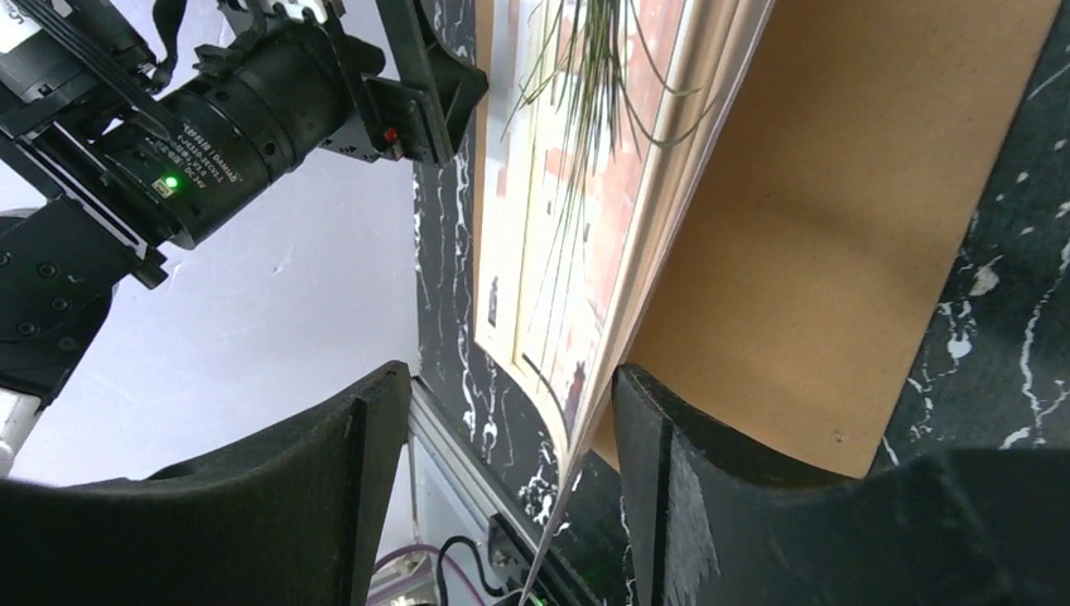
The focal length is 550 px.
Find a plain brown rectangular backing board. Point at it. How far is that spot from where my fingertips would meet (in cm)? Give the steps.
Where the fingertips would meet: at (507, 373), depth ≈ 14.9 cm
Plain brown rectangular backing board: at (834, 205), depth ≈ 19.3 cm
Forward = object depth − fingertip depth = 19.3 − 14.9 = 4.4 cm
Right of the fingertips ≈ 11.4 cm
Down from the fingertips ≈ -5.4 cm
Distance = √(forward² + right² + down²) = √(4.4² + 11.4² + (-5.4)²) = 13.4 cm
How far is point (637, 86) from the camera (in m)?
0.251
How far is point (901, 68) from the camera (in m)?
0.167
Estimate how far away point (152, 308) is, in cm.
47.2
